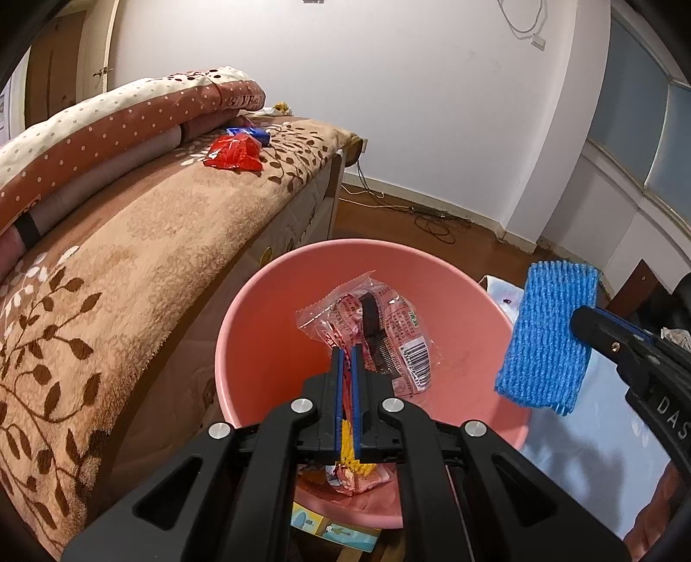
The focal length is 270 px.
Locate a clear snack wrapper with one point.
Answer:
[380, 329]

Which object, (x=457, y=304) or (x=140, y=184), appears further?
(x=140, y=184)

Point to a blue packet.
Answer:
[253,132]

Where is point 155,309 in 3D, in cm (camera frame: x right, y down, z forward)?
(-15.9, 2.0, 18.0)

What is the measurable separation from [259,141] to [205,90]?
0.171 m

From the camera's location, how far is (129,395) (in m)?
0.135

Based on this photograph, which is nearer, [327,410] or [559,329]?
[327,410]

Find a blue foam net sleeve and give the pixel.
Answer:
[549,337]

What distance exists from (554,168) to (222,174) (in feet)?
5.572

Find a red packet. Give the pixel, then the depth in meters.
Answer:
(233, 151), 0.351 meters

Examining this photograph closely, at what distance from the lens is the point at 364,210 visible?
142.4cm

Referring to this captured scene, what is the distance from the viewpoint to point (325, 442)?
68 millimetres

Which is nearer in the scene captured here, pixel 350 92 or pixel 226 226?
pixel 226 226

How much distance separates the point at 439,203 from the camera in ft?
5.129

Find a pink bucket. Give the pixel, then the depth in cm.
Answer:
[277, 311], 21.2 cm

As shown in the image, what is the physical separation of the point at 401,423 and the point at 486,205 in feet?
5.856

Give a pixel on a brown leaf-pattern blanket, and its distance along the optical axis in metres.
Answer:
(130, 268), 0.189 metres

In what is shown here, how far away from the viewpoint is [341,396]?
89mm

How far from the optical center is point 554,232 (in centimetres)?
155.0

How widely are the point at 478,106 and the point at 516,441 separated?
5.353 feet

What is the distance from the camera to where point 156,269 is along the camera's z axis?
201 mm

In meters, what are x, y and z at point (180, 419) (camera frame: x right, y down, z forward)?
(-0.185, 0.149, 0.226)

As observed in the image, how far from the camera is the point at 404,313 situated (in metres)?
0.142
